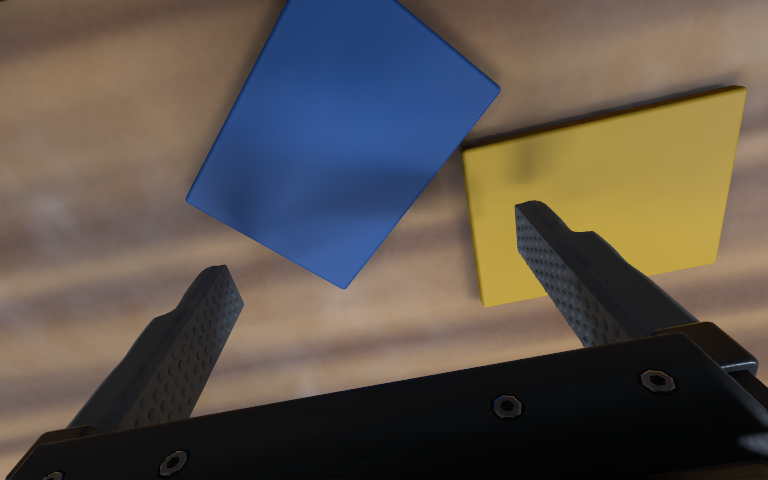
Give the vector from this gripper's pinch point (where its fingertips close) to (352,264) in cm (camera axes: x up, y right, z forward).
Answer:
(-0.5, -1.0, 2.7)

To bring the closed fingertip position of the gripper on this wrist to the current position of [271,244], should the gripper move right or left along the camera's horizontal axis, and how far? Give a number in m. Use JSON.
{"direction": "left", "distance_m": 0.045}

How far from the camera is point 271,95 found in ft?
0.479

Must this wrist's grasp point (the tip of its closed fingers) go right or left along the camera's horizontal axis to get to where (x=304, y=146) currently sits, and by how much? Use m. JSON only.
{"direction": "left", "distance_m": 0.027}

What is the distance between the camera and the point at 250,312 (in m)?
0.200

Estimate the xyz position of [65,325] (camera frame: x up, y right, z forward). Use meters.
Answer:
(-0.043, -0.162, 0.200)

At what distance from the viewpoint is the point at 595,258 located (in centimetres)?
10.3

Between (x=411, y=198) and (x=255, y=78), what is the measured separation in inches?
2.94

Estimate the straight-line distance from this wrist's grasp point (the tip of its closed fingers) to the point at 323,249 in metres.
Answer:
0.032

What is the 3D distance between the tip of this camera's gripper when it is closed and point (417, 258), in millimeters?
41

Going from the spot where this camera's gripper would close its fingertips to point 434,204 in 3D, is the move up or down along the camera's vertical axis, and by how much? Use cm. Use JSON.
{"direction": "up", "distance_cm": 2.2}

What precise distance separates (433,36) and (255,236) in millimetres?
107

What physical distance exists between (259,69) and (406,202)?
7.5 cm

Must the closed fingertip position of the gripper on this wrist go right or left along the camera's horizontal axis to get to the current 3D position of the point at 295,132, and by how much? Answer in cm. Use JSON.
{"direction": "left", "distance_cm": 3.0}

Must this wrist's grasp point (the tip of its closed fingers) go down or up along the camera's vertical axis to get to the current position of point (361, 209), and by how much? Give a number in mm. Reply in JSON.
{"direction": "up", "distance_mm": 19}

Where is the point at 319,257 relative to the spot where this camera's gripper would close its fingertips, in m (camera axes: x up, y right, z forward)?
(-0.001, -0.024, 0.025)

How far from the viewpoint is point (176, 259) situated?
185 mm

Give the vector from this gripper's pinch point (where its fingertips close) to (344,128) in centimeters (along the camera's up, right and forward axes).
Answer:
(5.0, -1.1, 0.0)

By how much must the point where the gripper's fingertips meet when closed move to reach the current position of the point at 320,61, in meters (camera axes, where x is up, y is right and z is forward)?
(0.070, -0.018, -0.011)

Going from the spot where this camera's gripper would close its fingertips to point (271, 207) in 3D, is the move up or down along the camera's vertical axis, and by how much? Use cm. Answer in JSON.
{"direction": "up", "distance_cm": 2.0}
